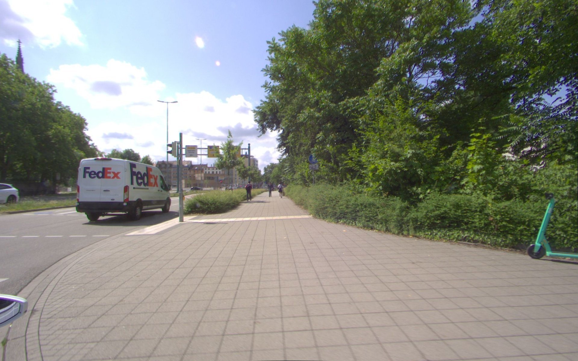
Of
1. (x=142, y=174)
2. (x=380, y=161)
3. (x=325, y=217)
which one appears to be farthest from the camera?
(x=142, y=174)

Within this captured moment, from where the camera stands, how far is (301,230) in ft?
28.6

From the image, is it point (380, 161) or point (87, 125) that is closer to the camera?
point (380, 161)

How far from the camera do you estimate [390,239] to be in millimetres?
7124

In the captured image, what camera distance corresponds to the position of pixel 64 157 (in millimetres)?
43258

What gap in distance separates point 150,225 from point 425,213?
9.63m

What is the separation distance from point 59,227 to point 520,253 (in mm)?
13541

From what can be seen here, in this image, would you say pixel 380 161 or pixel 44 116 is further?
pixel 44 116

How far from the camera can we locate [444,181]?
801cm

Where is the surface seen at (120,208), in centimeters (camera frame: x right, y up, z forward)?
(-663, -86, 1158)

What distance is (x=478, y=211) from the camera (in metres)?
6.75

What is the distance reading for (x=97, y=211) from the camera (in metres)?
11.4

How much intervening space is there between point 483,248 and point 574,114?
556cm

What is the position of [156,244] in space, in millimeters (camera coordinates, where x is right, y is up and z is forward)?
(-3357, -1407, 7444)

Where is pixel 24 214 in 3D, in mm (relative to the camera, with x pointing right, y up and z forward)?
(-13070, -1325, 14590)

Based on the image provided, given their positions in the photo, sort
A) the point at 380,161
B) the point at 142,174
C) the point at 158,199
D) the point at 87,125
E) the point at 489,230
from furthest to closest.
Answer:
the point at 87,125, the point at 158,199, the point at 142,174, the point at 380,161, the point at 489,230

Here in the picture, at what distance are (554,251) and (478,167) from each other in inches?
96.7

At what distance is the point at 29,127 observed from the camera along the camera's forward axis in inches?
1447

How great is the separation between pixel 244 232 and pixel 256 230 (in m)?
0.59

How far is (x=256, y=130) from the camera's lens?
35427 mm

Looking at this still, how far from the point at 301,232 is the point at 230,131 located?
18.4m

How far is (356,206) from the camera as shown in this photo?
912 centimetres

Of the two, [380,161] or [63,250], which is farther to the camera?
[380,161]
